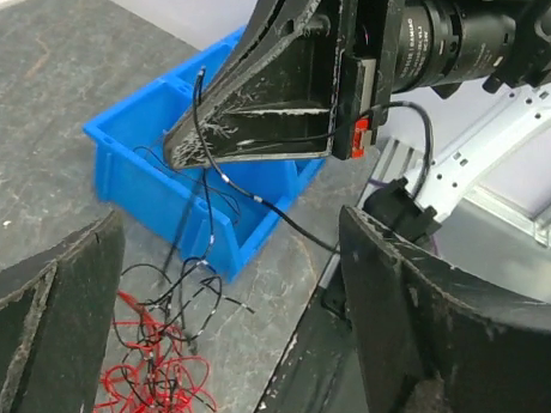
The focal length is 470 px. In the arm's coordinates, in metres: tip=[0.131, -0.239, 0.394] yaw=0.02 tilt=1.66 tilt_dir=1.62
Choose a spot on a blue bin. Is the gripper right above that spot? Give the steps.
Blue bin: pixel (132, 176)
Where the gripper would land: below the image
Gap right in the image ≈ -0.048 m
Gap up in the image ≈ 0.287 m
Image right, in the arm's axes = (cos(yaw), sin(yaw)) = (cos(0.02), sin(0.02)) = (1.000, 0.020)
Image up, in the arm's axes = (-sin(yaw), cos(yaw)) = (-0.020, 1.000)
Move = gap right × image right + gap up × image up = -0.048 × (1.000, 0.020) + 0.287 × (-0.020, 1.000) = (-0.054, 0.286) m
Goal = tip + move = (0.131, -0.239) + (-0.054, 0.286) = (0.077, 0.047) m
Length of the move = √((-0.054)² + 0.286²) = 0.291 m
Lined up (within 0.02 m)? 0.291 ≥ 0.02, so no
